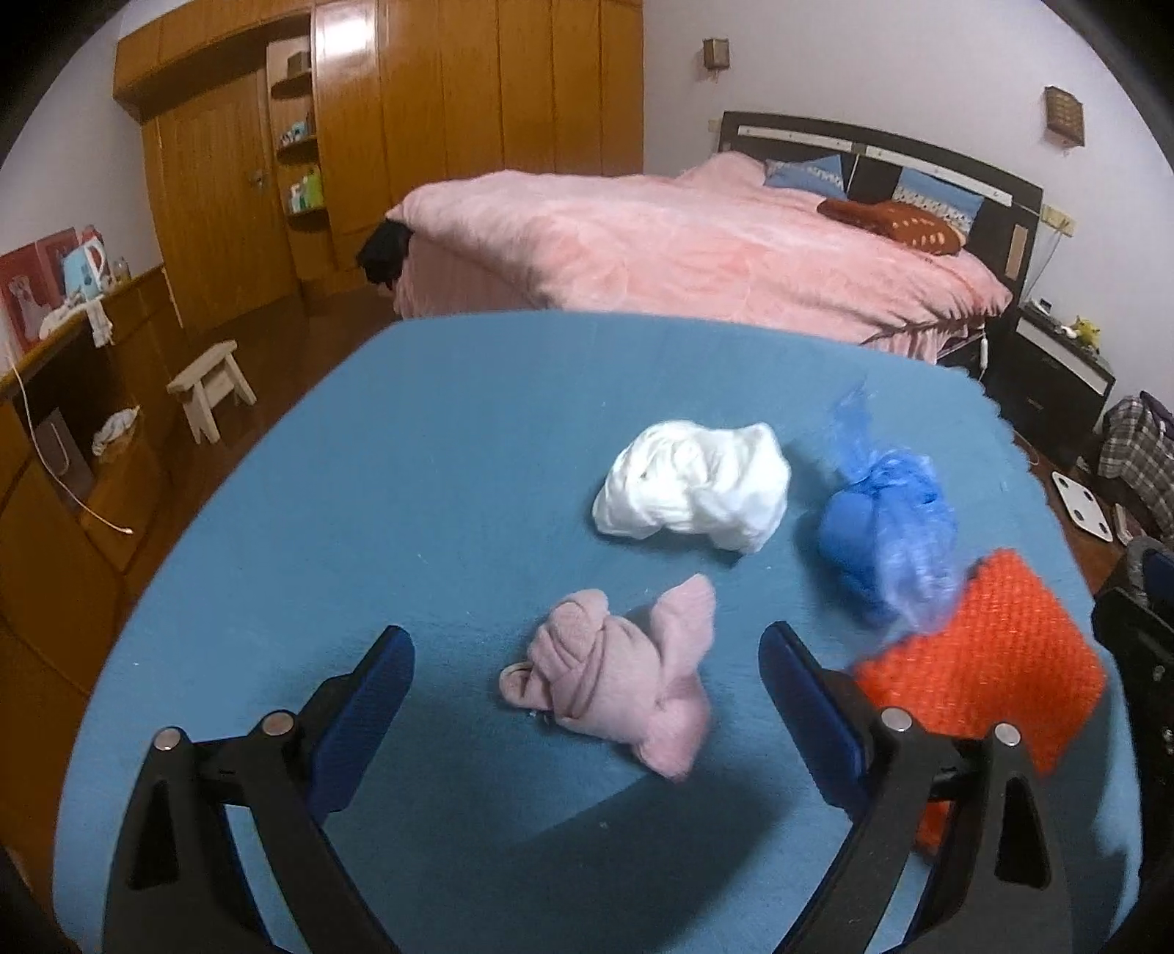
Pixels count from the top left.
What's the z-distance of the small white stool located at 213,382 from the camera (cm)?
114.3 cm
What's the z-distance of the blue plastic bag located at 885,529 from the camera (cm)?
13.9 cm
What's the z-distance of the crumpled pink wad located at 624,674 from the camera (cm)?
10.9 cm
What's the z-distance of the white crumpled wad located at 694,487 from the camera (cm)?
16.3 cm
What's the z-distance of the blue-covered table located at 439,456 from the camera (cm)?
23.3 cm
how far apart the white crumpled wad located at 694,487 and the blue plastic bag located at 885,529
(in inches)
3.0 in
